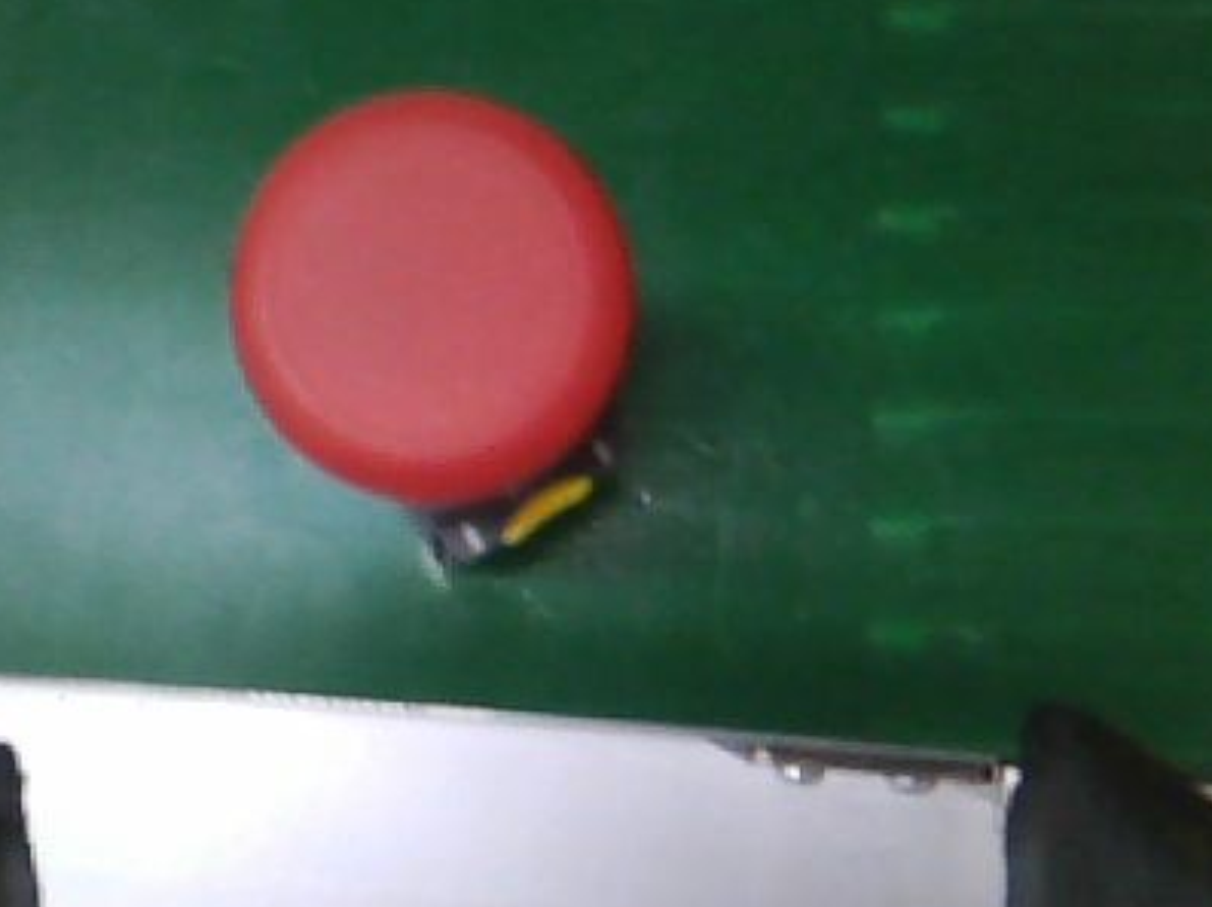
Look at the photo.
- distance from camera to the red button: 13.0 cm
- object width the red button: 3.5 cm
